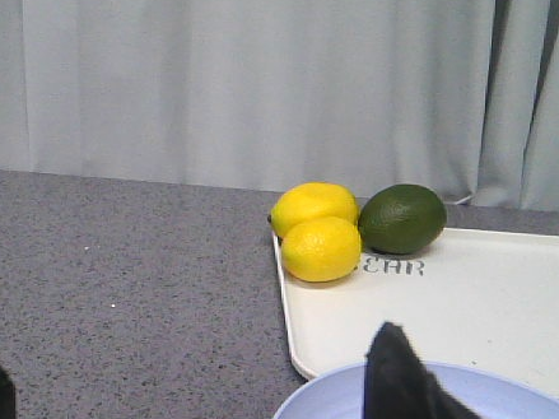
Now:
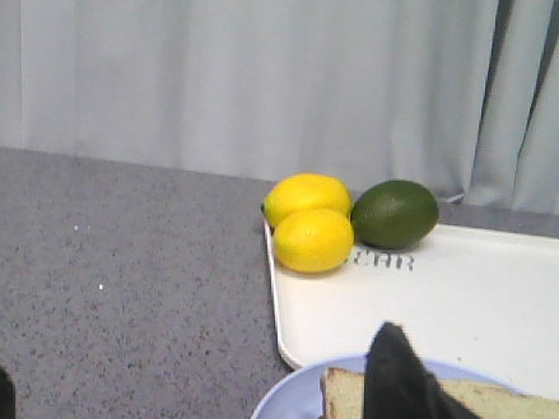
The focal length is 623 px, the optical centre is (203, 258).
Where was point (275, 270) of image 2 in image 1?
[285, 281]
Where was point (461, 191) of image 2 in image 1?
[468, 193]
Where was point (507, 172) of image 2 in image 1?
[514, 171]
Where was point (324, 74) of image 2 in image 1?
[324, 83]
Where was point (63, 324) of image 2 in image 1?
[76, 344]
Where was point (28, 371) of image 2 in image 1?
[44, 393]
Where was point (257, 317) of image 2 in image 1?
[269, 329]
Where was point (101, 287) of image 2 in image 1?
[113, 306]
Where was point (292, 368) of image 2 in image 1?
[305, 379]
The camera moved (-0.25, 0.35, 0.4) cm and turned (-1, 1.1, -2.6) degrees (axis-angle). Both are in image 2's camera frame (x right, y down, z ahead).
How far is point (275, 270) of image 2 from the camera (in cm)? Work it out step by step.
In image 1: (285, 281)
Lens distortion: small
Without the rotation = (285, 281) rotated by (1, -1.1, 2.6) degrees = (272, 273)
Parallax in x = 272 - 275 = -3 px, too small to triangulate
Depth by eye ≈ 55.2 cm
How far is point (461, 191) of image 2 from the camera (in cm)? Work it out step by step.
In image 1: (468, 193)
Lens distortion: small
Without the rotation = (468, 193) rotated by (1, -1.1, 2.6) degrees = (457, 194)
Parallax in x = 457 - 461 = -4 px, too small to triangulate
Depth by eye ≈ 74.8 cm
